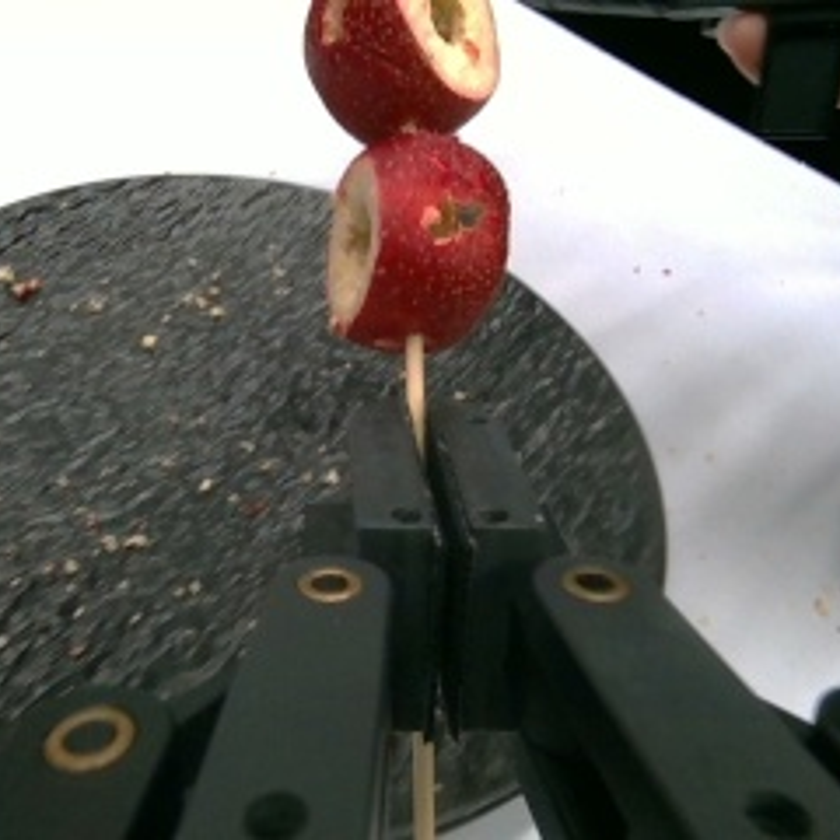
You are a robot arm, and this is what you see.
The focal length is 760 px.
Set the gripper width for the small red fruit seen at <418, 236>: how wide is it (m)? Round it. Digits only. 0.02
